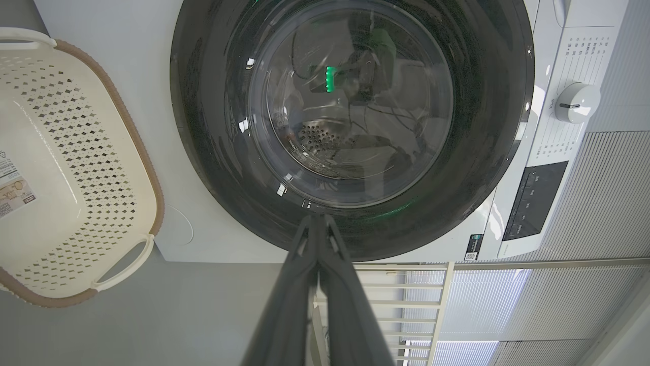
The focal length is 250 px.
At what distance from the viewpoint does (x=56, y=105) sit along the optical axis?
1.060 feet

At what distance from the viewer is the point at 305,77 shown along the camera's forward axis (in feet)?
1.106

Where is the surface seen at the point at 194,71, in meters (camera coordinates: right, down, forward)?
(-0.154, -0.126, 0.293)

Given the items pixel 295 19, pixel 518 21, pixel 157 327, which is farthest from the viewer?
pixel 157 327

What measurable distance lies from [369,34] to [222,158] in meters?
0.250

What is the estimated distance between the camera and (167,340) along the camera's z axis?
541 millimetres

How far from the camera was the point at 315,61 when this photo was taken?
0.326 metres

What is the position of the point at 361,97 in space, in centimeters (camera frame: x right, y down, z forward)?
(5.4, -10.9, 33.9)

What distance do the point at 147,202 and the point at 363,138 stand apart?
1.158ft

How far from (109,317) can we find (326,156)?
18.59 inches

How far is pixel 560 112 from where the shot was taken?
29.3 cm

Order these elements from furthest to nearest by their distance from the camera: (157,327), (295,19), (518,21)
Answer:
1. (157,327)
2. (295,19)
3. (518,21)

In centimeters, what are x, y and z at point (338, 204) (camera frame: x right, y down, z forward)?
(2.5, 4.4, 38.5)

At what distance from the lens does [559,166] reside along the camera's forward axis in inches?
13.04

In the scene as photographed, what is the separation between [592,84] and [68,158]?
72.6cm

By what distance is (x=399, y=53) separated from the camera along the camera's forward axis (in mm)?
303

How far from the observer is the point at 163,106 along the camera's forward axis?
356 millimetres

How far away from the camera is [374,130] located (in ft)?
1.163

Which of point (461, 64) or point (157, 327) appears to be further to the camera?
point (157, 327)

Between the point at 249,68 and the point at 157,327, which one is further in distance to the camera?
the point at 157,327

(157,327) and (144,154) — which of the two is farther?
(157,327)

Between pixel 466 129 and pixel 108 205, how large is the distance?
548mm

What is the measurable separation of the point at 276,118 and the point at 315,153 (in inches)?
3.08
